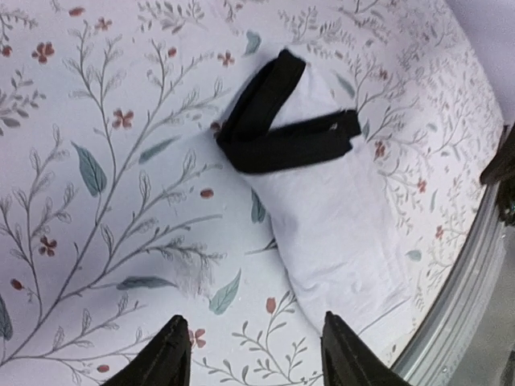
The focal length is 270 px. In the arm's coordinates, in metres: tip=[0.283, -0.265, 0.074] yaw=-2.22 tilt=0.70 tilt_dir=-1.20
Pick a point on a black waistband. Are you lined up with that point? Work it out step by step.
Black waistband: at (256, 150)
Where the gripper would land if lowered vertically: (209, 289)
Error right in the image: about 0.018 m
Error up in the image: about 0.080 m
Image right, in the arm's axes = (cos(yaw), sin(yaw)) = (cos(-2.22), sin(-2.22)) = (-0.605, -0.797)
Image up, in the arm's axes = (-sin(yaw), cos(yaw)) = (0.797, -0.605)
Move = error right * image right + error up * image up = 0.018 * (-0.605, -0.797) + 0.080 * (0.797, -0.605) = (0.053, -0.063) m
Goal = tip + move = (0.283, -0.265) + (0.053, -0.063) = (0.336, -0.328) m
Distance to move = sqrt(0.053^2 + (-0.063)^2) = 0.082 m
Lined up (within 0.02 m)? 0.082 >= 0.02, so no
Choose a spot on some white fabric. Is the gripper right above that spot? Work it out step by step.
White fabric: at (333, 224)
Where the gripper would land if lowered vertically: (209, 289)
Error right in the image: about 0.072 m
Error up in the image: about 0.039 m
Image right, in the arm's axes = (cos(yaw), sin(yaw)) = (cos(-2.22), sin(-2.22)) = (-0.605, -0.797)
Image up, in the arm's axes = (-sin(yaw), cos(yaw)) = (0.797, -0.605)
Move = error right * image right + error up * image up = 0.072 * (-0.605, -0.797) + 0.039 * (0.797, -0.605) = (-0.012, -0.081) m
Goal = tip + move = (0.283, -0.265) + (-0.012, -0.081) = (0.271, -0.346) m
Distance to move = sqrt((-0.012)^2 + (-0.081)^2) = 0.082 m
Lined up (within 0.02 m)? 0.082 >= 0.02, so no
